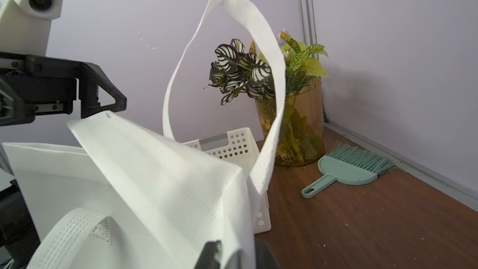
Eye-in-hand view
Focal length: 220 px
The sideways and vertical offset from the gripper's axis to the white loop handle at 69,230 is 11 cm to the left and 5 cm down.
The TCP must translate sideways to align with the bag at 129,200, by 6 cm to the left.
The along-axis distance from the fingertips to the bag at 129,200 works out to 3 cm.
